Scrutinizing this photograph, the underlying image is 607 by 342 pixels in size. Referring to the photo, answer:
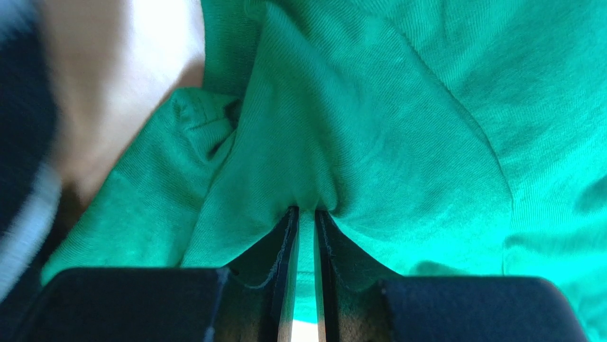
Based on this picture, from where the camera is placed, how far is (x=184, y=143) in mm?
120

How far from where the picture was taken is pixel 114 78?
4.01 inches

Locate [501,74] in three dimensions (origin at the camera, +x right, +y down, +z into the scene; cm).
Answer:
(7.7, -3.9, 12.1)

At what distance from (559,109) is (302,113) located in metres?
0.11

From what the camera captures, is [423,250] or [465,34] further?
[423,250]

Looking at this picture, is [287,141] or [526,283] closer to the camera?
[526,283]

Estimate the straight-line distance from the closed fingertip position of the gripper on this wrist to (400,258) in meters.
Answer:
0.06

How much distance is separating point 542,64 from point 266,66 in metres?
0.10

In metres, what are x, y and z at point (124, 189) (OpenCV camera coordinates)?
(-0.077, 0.006, 0.129)

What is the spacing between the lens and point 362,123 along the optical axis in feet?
0.41

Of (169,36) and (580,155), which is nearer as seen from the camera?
(169,36)

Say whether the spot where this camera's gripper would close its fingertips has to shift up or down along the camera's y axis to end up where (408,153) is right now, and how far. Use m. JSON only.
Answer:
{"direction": "up", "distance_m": 0.028}

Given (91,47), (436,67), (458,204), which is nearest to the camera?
(91,47)

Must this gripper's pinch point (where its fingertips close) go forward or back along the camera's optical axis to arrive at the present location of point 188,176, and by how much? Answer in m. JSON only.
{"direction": "back", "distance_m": 0.020}

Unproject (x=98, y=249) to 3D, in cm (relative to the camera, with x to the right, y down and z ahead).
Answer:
(-9.5, 3.4, 13.8)

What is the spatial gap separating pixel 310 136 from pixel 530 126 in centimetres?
9.5

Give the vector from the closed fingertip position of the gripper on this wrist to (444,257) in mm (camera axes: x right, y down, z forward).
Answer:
(77, 28, 22)

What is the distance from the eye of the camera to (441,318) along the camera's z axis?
0.03m

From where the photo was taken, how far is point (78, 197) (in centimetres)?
13.1

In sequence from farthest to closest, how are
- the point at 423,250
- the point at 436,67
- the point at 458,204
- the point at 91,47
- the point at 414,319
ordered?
the point at 423,250
the point at 458,204
the point at 436,67
the point at 91,47
the point at 414,319

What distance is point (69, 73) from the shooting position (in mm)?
99

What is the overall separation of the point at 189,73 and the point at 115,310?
0.09 m

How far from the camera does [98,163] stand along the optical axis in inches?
4.82

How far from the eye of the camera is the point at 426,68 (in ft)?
0.39

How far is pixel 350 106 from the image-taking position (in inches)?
4.67

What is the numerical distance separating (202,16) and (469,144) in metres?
0.12
